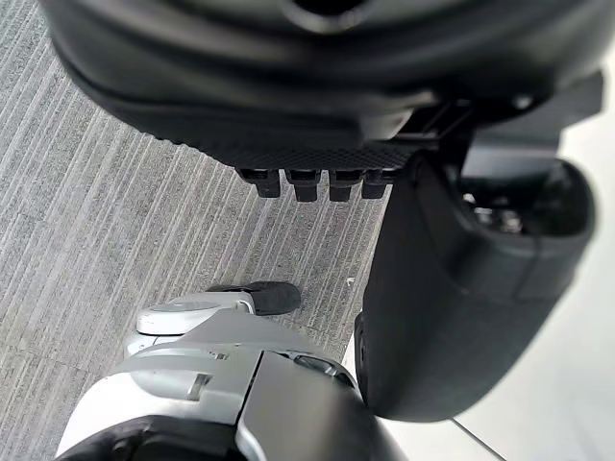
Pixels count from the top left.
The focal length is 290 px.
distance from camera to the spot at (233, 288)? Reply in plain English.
Around 22.1 inches.
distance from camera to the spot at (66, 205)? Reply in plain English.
It's 20.8 inches away.
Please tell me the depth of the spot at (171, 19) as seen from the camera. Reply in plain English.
Looks like 1.5 inches.
